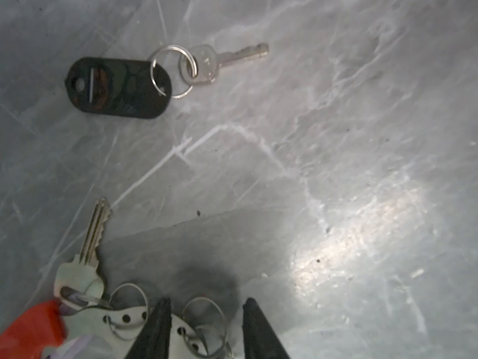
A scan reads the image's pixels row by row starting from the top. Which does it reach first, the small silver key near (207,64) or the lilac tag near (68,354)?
The small silver key
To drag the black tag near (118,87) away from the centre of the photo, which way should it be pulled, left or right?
Left
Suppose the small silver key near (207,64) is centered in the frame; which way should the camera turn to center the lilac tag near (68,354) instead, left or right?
Left
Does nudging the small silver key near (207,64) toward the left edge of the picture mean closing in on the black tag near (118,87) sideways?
Yes
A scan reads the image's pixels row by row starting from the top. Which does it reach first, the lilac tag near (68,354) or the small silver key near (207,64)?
The small silver key
